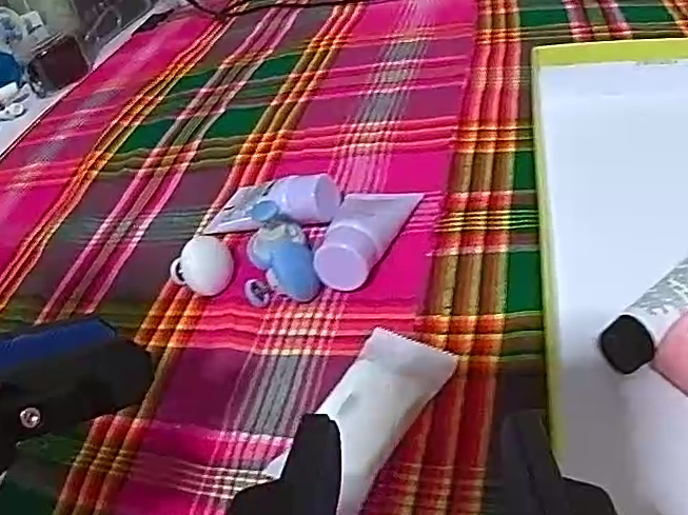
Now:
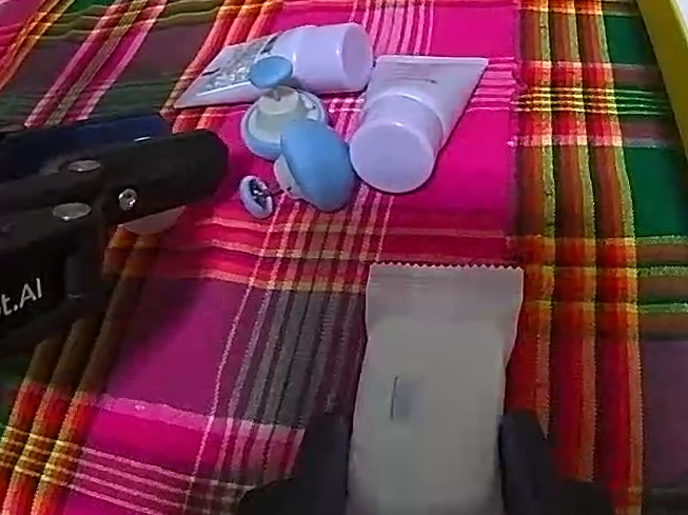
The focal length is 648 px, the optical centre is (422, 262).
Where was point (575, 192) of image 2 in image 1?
[467, 286]
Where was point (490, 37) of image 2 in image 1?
[428, 175]
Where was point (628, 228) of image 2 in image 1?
[500, 307]
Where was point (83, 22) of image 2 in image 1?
[132, 162]
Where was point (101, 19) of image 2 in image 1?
[146, 160]
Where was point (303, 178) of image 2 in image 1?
[284, 283]
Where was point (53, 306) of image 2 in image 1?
moved
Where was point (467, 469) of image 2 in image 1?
[369, 451]
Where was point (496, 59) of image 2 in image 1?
[429, 193]
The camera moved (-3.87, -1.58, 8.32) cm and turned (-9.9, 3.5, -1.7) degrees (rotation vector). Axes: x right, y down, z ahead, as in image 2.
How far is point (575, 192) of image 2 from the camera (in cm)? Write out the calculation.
Match in image 1: (467, 286)
Lens distortion: small
With the camera's turn undone = (467, 286) rotated by (9.9, -3.5, 1.7) degrees = (428, 174)
Parallax in x = 428 − 575 = -147 px
Pixels from centre = 428 − 422 = 6 px
Depth = (focal length × move right − pixels from centre × move ahead) / parallax = (648 × (-3.87) − 6 × 8.32) / (-147) = (-2507.76 − 49.92) / (-147) = -2557.68 / (-147) = 17.4 cm
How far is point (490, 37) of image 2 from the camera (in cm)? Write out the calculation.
Match in image 1: (428, 175)
Lens distortion: too large to triangulate
Estimated depth ≈ 22.2 cm
